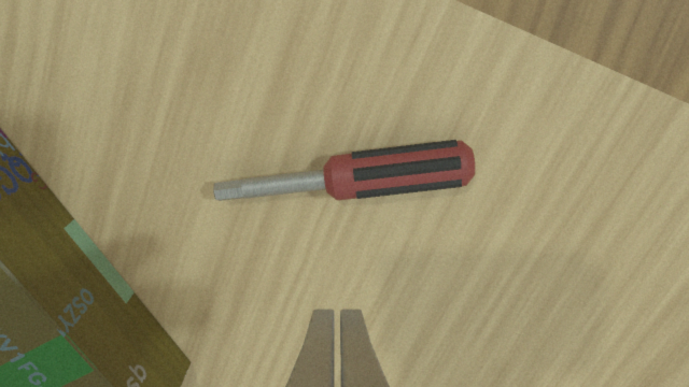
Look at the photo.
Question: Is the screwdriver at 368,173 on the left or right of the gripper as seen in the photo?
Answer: right

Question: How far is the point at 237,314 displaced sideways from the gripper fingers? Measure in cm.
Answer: left 4.0 centimetres

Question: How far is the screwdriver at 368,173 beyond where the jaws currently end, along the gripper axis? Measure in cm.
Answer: 8.8 centimetres

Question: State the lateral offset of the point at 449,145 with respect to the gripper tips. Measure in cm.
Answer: right 3.6 centimetres

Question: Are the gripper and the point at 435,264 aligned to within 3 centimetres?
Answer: no

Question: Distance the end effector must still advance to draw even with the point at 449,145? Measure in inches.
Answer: 3.6 inches

